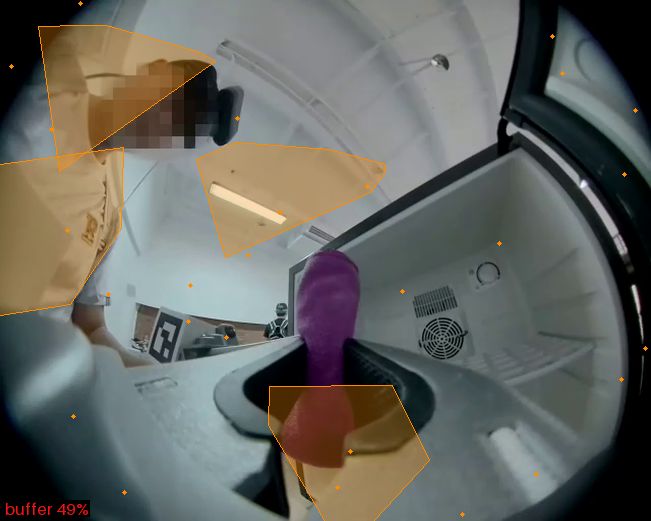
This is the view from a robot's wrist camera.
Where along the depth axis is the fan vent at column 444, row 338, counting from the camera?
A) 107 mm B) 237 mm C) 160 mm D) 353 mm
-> B
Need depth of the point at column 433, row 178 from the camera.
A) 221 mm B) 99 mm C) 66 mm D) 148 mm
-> D
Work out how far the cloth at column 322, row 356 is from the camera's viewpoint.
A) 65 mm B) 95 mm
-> B
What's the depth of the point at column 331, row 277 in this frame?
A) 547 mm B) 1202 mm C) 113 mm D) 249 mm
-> C
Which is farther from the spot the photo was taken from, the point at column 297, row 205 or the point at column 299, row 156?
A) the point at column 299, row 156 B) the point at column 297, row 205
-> B
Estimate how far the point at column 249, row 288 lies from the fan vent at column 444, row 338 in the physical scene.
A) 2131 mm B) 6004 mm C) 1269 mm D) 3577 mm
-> D
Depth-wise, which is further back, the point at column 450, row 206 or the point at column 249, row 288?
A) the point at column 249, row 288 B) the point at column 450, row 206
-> A
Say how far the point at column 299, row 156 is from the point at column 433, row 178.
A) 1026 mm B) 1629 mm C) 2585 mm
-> C
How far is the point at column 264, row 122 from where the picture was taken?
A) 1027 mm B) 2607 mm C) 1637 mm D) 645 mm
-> C
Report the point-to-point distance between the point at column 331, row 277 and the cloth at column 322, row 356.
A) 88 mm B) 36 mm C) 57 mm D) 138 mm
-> C
